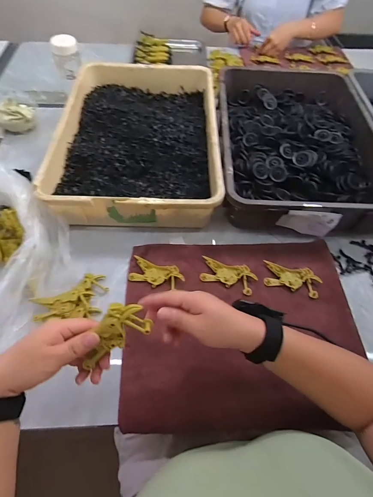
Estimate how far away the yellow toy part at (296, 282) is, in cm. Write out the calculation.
Edge pixels: (266, 267), (322, 282)
True size ≈ 11.0 cm
Apparent size = sqrt((322 - 266)^2 + (282 - 267)^2) = 58 px
Focal length ≈ 280 px
Depth = focal length * true size / apparent size = 280 * 11.0 / 58 = 53.1 cm
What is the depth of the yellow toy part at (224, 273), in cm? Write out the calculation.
Edge pixels: (205, 262), (257, 280)
True size ≈ 10.5 cm
Apparent size = sqrt((257 - 205)^2 + (280 - 262)^2) = 55 px
Depth = focal length * true size / apparent size = 280 * 10.5 / 55 = 53.5 cm
